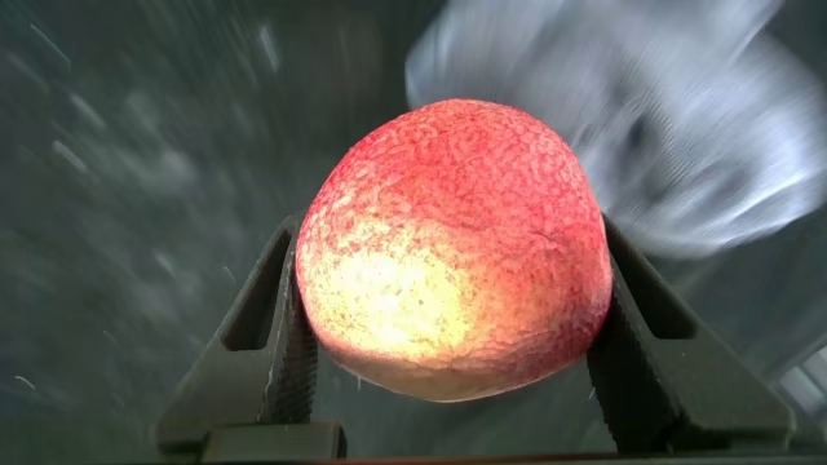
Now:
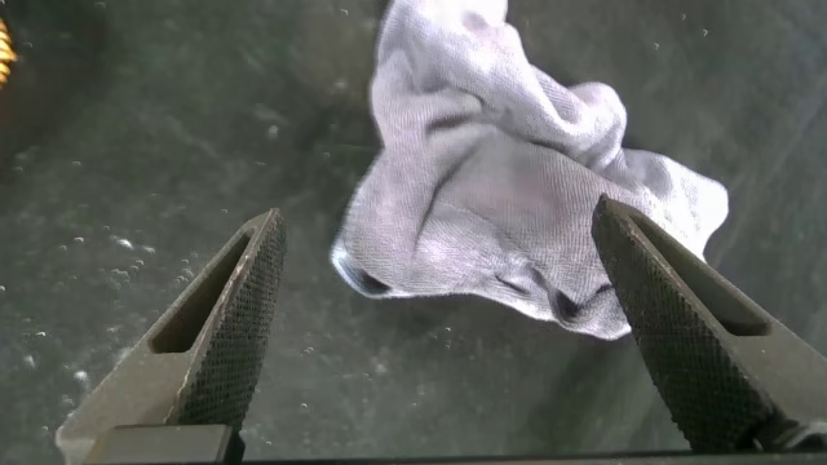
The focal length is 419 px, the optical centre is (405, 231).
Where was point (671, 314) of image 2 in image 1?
on the gripper
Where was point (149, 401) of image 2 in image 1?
on the gripper
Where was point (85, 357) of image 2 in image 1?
[100, 85]
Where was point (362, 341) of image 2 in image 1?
hidden
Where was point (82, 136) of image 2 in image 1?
out of view
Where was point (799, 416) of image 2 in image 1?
on the gripper
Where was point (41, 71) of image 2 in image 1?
out of view
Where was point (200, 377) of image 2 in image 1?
on the gripper
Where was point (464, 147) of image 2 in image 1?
out of view
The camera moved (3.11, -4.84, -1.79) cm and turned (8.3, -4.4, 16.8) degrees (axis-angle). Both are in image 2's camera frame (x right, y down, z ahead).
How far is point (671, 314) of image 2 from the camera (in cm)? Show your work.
In image 1: it moves with the camera, so can't triangulate
Estimated depth ≈ 8.3 cm
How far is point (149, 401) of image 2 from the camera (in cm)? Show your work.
In image 1: it moves with the camera, so can't triangulate
Estimated depth ≈ 6.3 cm
